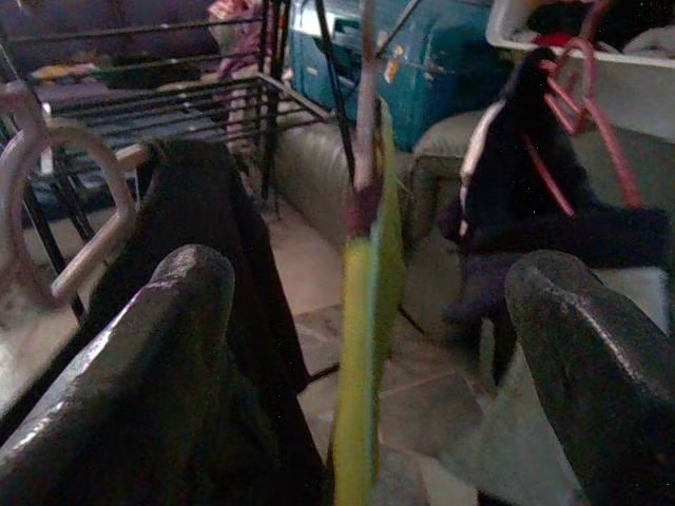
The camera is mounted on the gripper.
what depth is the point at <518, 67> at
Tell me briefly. Depth: 37.7 cm.
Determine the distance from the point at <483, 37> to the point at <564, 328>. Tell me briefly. 80.4 cm
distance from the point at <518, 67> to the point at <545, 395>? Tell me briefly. Around 37.3 cm.
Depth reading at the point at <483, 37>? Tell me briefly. 74.1 cm or so.
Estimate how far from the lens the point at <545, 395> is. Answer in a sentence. That's 8.3 cm.
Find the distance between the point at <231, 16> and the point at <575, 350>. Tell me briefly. 150.5 cm
